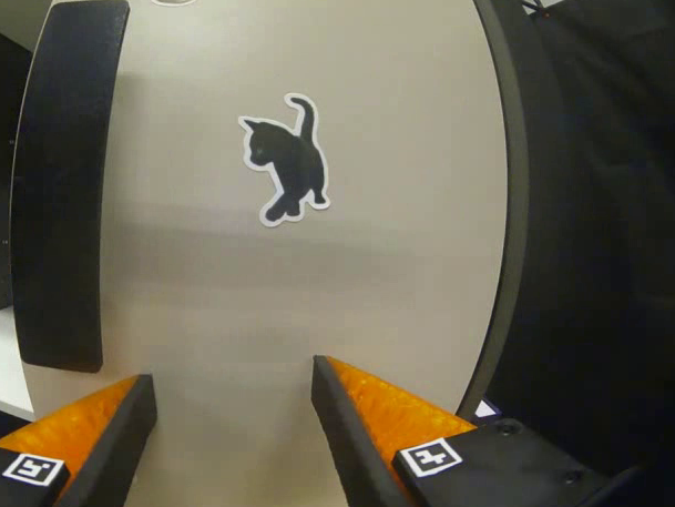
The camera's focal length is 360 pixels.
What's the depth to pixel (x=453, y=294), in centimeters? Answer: The camera is 18cm from pixel (x=453, y=294).
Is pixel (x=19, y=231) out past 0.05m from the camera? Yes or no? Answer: Yes
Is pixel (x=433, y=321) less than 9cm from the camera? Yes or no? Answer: No
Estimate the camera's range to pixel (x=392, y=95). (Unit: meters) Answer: I'd estimate 0.15m.
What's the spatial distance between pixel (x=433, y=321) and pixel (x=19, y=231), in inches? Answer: 7in
